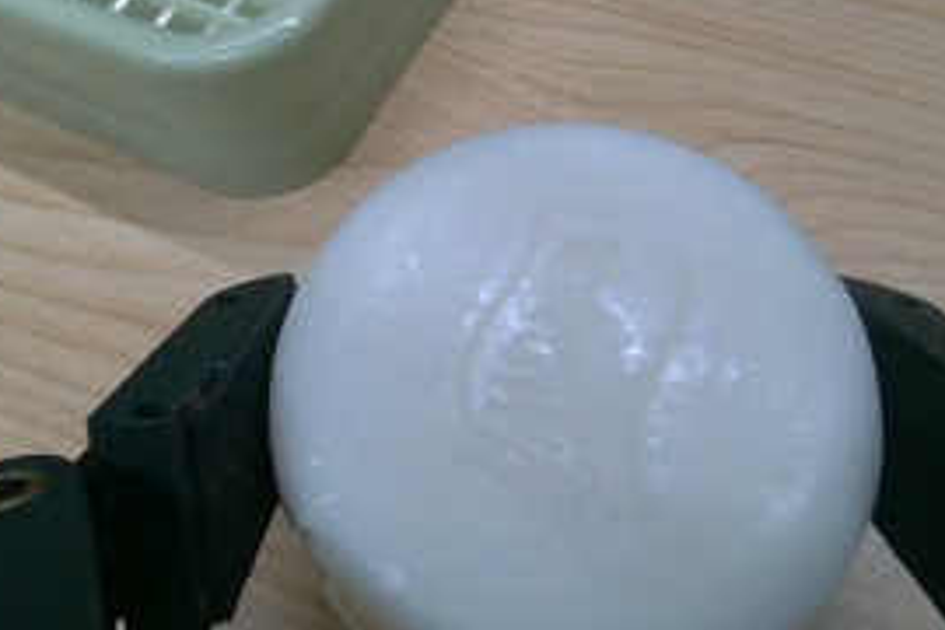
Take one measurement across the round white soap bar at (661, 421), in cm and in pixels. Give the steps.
Actual size ≈ 6.0 cm
Endpoints: (274, 421), (876, 421)
Size in the image = 876 - 274 = 602 px
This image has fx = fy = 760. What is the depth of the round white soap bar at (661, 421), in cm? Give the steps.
Distance = focal length · actual size / size in the image = 760 · 6.0 / 602 = 7.6 cm
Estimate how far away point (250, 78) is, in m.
0.117
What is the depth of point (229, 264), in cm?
13.5
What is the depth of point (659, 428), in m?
0.071
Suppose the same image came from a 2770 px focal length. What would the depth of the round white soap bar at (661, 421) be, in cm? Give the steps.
Distance = focal length · actual size / size in the image = 2770 · 6.0 / 602 = 27.6 cm
